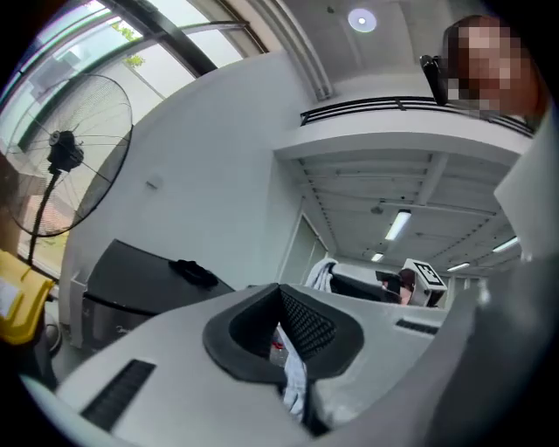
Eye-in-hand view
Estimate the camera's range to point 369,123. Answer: Roughly 99.5 cm
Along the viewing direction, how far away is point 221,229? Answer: Roughly 117.7 cm
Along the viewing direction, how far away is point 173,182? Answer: Roughly 79.2 cm
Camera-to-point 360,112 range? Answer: Roughly 141.0 cm
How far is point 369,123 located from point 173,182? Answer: Roughly 184.4 cm
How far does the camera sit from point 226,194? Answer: Roughly 117.6 cm
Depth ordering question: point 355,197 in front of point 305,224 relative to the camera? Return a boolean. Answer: True
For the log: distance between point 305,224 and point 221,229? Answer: Roughly 222.0 cm
